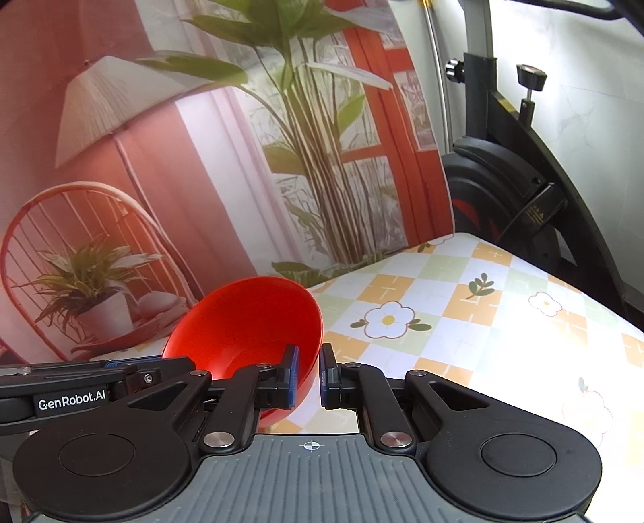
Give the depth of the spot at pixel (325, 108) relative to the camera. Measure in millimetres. 424
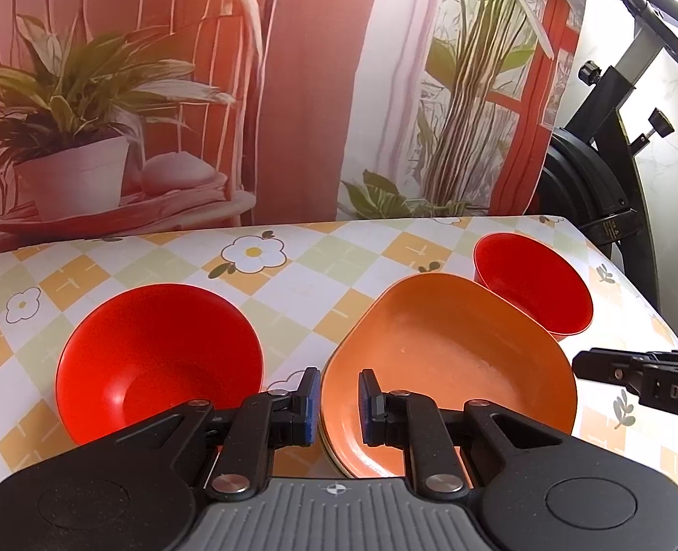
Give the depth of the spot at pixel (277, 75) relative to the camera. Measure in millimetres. 350
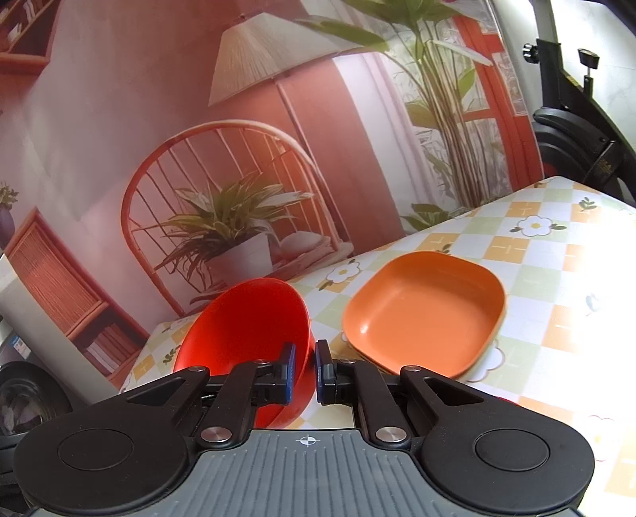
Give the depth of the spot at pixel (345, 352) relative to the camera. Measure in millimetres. 334
